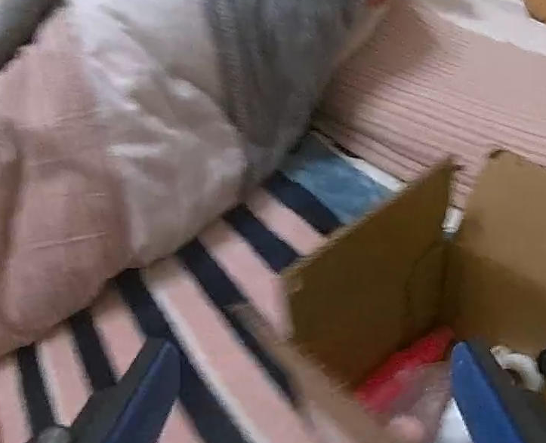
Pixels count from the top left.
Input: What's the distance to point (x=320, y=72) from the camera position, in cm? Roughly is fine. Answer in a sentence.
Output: The range from the camera to point (x=320, y=72) is 49cm.
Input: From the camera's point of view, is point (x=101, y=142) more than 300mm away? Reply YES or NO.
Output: YES.
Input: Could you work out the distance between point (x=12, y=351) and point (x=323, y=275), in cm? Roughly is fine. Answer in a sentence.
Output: In the real scene, point (x=12, y=351) and point (x=323, y=275) are separated by 37cm, point to point.
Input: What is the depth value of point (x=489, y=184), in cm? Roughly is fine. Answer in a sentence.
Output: Looking through the camera, point (x=489, y=184) is about 27cm away.
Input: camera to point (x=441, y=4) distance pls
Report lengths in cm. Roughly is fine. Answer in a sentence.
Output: Measured from the camera, point (x=441, y=4) is 65cm away.
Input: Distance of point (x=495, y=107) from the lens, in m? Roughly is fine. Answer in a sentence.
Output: The range from the camera to point (x=495, y=107) is 0.45m.
